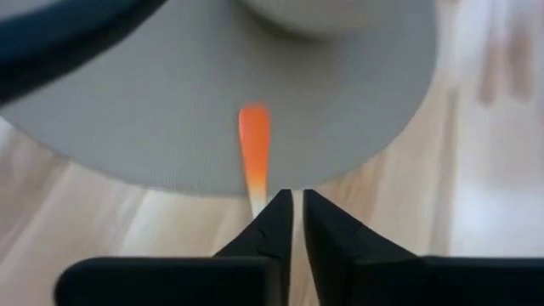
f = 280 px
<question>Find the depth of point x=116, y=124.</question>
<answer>15.8 centimetres</answer>
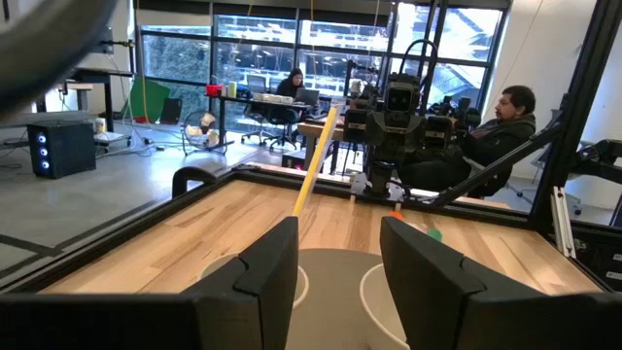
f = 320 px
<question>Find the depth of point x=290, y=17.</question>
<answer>429.5 centimetres</answer>
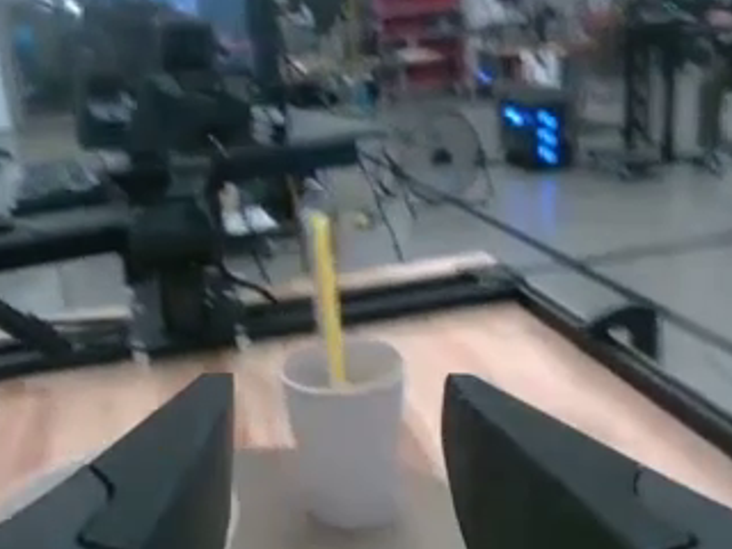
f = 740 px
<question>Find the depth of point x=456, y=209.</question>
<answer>445.2 centimetres</answer>
